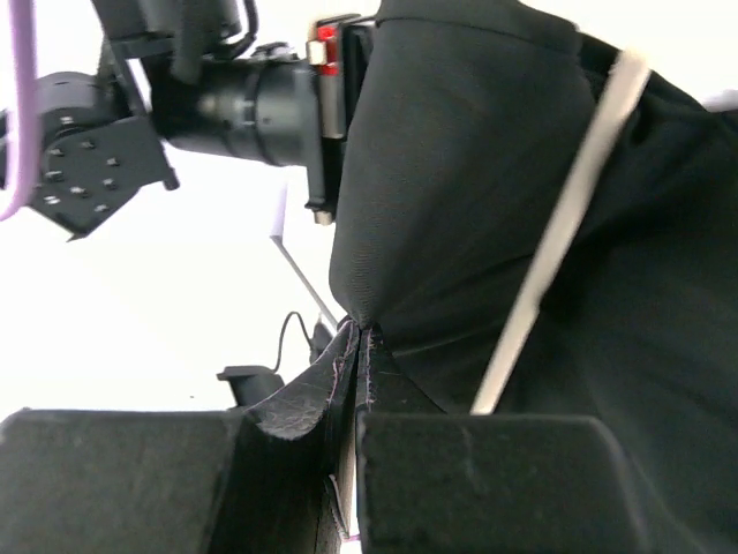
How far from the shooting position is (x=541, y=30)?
0.152m

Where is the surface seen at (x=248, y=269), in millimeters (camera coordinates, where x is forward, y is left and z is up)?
(724, 207, 8)

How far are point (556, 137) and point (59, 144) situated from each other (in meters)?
0.226

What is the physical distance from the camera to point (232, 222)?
66.4cm

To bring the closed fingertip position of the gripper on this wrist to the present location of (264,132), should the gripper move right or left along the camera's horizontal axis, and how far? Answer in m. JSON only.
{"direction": "left", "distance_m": 0.054}

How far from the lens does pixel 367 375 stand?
96 mm

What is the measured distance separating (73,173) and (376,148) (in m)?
0.170

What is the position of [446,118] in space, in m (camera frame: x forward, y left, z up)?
(0.155, -0.023, 0.054)

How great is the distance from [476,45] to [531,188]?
0.057 meters

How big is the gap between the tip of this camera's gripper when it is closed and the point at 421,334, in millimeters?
61

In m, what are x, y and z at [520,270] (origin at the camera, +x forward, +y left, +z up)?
(0.198, -0.062, 0.002)

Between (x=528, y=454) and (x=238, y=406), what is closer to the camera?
(x=528, y=454)

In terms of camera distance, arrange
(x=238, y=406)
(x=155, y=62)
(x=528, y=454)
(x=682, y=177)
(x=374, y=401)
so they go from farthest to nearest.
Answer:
(x=238, y=406) > (x=155, y=62) > (x=682, y=177) > (x=374, y=401) > (x=528, y=454)

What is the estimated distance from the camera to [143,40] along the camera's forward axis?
0.221 metres

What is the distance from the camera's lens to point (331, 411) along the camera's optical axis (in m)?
0.077

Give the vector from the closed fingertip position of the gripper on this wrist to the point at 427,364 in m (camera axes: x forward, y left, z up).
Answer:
(0.064, -0.028, -0.023)

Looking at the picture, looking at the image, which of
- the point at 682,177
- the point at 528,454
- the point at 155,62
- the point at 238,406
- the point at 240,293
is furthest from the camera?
the point at 240,293

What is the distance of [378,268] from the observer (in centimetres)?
14.4

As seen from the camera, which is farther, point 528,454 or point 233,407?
point 233,407

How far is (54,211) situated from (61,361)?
0.535 m

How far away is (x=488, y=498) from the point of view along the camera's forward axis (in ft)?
0.097

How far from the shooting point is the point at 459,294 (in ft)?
0.646

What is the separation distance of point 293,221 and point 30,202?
0.411 meters

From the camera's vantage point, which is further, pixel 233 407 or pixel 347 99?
pixel 233 407

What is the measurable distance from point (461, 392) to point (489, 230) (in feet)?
0.277

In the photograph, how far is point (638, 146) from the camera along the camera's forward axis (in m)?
0.184

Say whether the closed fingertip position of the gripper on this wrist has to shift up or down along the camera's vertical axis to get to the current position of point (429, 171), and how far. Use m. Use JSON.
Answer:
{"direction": "up", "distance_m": 0.054}
